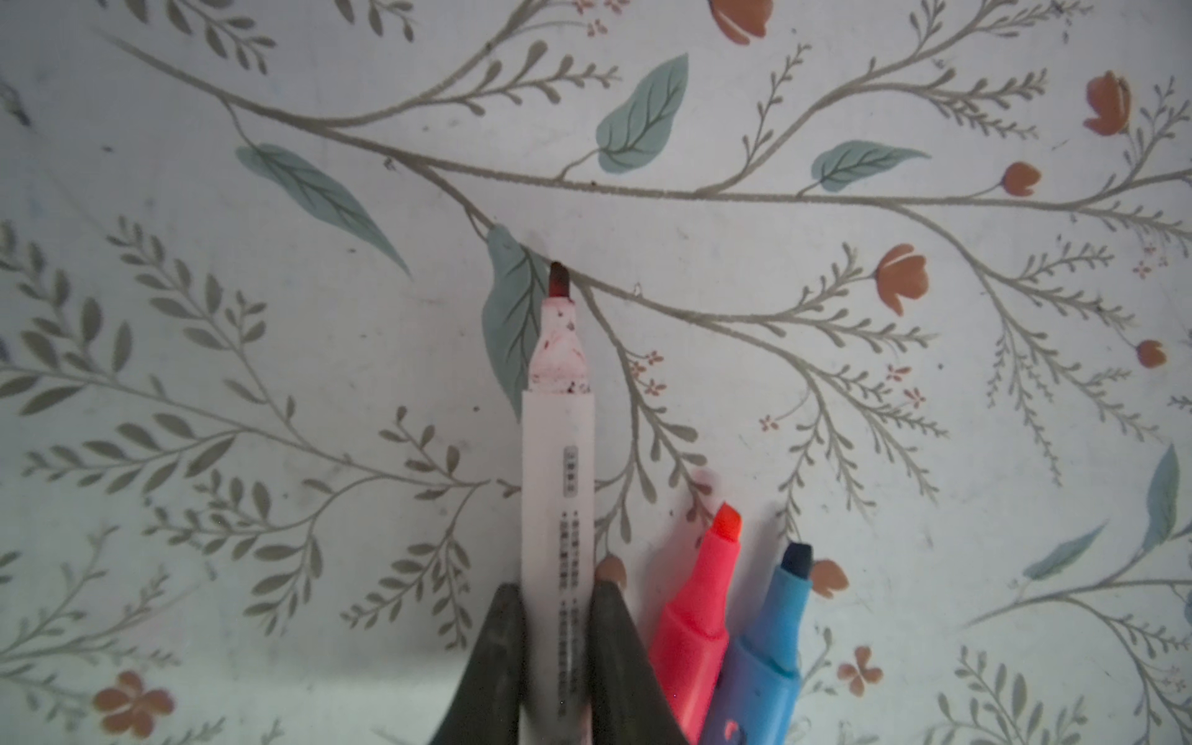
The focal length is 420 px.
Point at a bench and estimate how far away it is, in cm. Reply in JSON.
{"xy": [258, 258], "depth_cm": 9.0}
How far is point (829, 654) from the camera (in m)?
0.108
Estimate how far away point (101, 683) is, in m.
0.090
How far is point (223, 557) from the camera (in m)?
0.092
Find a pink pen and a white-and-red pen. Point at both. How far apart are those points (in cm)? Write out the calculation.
Pink pen: pixel (693, 619), depth ≈ 9.3 cm
White-and-red pen: pixel (558, 464), depth ≈ 8.5 cm
Gap in the image plane ≈ 4.6 cm
Depth gap = 9.3 − 8.5 = 0.8 cm
Distance = √(gap in the image plane² + depth gap²) = √(4.6² + 0.8²) = 4.7 cm
